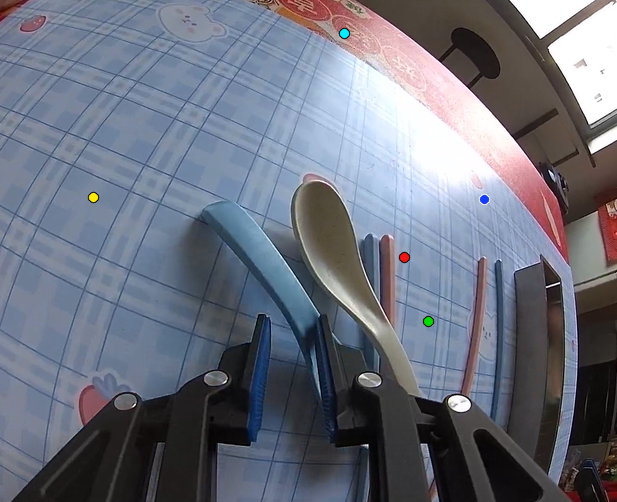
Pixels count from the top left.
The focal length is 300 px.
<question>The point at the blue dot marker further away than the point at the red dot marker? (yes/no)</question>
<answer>Yes</answer>
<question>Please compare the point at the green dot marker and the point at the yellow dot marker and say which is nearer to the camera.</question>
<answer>The point at the yellow dot marker</answer>
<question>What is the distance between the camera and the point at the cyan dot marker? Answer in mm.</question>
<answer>265 mm</answer>
